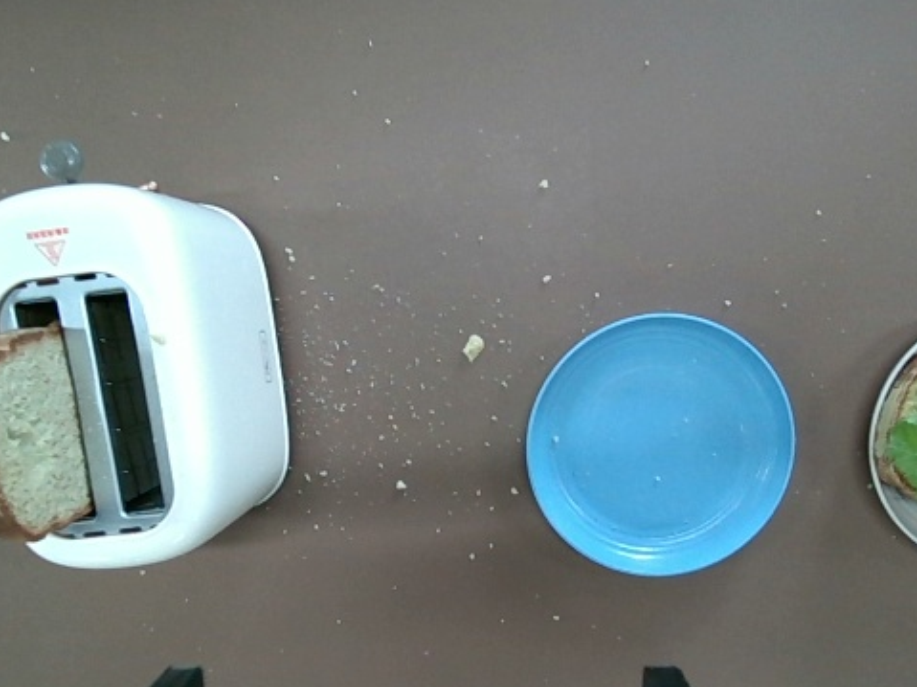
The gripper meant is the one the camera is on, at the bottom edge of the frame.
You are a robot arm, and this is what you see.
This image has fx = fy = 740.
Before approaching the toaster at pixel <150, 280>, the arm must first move 16.8cm to the left and 10.8cm up.
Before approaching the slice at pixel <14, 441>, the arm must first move 22.1cm to the left and 2.5cm up.
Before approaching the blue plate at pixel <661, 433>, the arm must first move 15.2cm to the right and 0.4cm up.
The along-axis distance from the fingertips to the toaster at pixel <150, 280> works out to 25.2cm.
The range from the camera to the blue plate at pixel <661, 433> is 56.2cm.
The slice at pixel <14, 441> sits 37.0cm from the camera.
